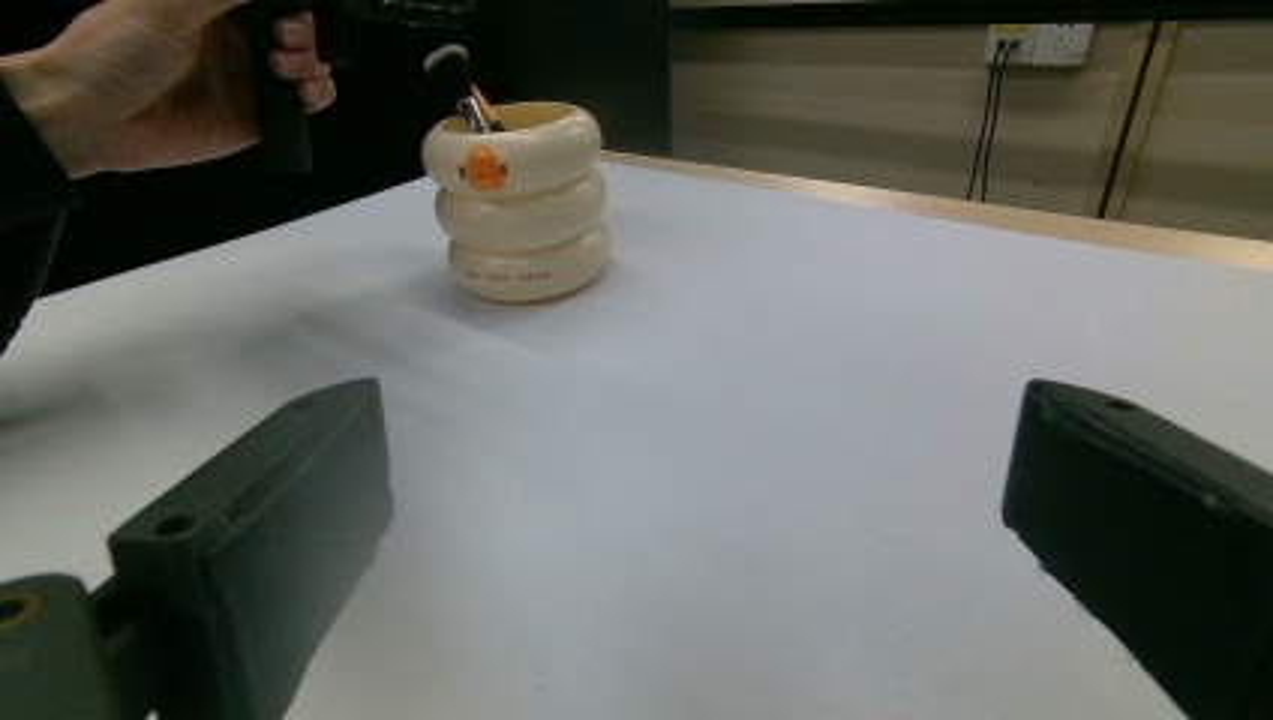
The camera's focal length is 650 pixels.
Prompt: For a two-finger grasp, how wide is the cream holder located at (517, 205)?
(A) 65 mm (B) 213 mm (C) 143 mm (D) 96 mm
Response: D

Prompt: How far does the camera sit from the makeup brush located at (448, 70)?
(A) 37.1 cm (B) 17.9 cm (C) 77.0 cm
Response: A

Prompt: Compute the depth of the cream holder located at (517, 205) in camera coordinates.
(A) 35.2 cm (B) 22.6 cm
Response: A

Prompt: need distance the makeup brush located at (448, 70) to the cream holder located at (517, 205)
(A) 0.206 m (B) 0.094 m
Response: B

